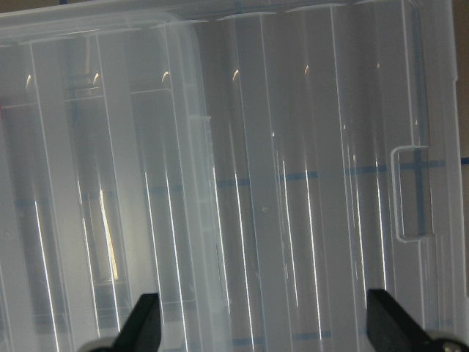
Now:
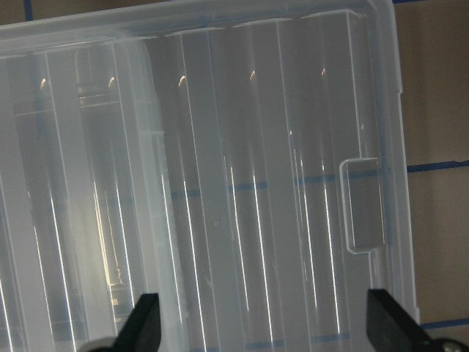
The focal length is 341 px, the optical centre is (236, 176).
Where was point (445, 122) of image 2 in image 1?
out of view
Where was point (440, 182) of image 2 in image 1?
out of view
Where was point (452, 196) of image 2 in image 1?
out of view
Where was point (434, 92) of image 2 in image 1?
out of view
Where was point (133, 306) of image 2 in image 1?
[178, 294]
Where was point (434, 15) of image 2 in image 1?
out of view
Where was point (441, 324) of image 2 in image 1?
out of view
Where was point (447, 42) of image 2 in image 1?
out of view
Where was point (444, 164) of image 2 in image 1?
out of view
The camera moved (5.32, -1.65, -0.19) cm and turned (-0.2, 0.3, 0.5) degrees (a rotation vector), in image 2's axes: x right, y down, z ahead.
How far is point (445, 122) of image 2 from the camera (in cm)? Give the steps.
In image 1: out of view, so can't triangulate
Estimated depth: about 48.8 cm
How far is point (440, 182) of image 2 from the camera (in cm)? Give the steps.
In image 1: out of view, so can't triangulate
Estimated depth: about 49.5 cm
